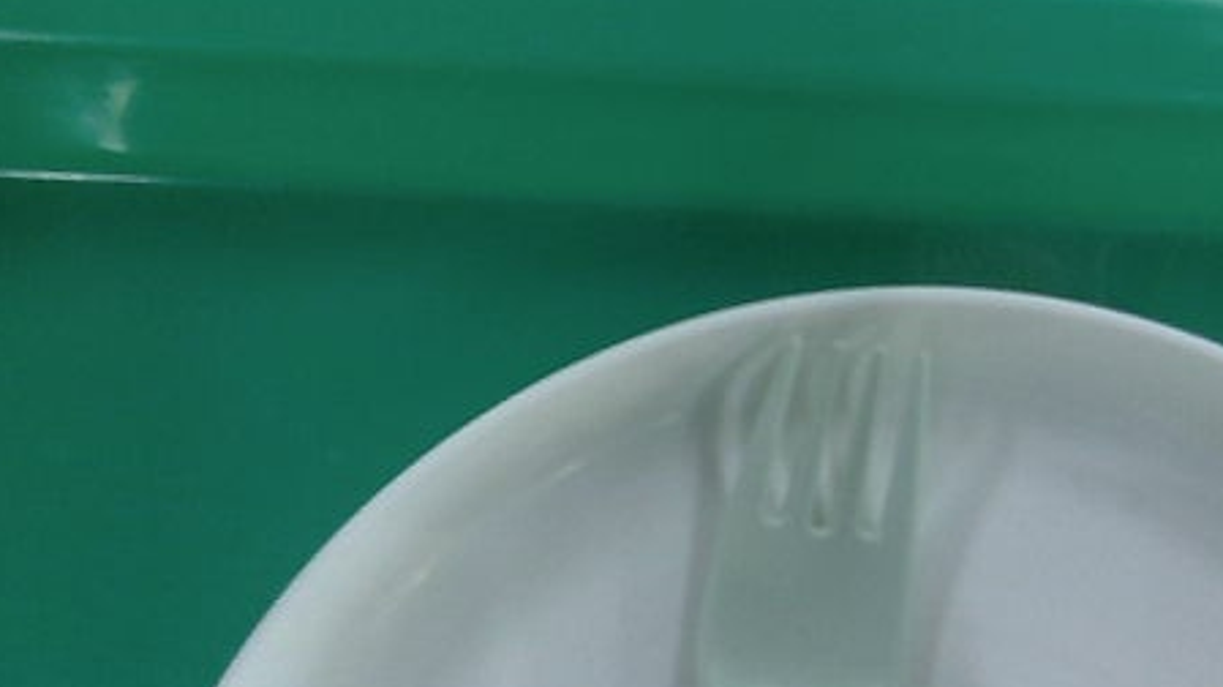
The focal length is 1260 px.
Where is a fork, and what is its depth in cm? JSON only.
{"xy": [799, 633], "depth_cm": 15.4}
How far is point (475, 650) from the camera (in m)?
0.151
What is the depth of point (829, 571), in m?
0.154
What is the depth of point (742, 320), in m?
0.142
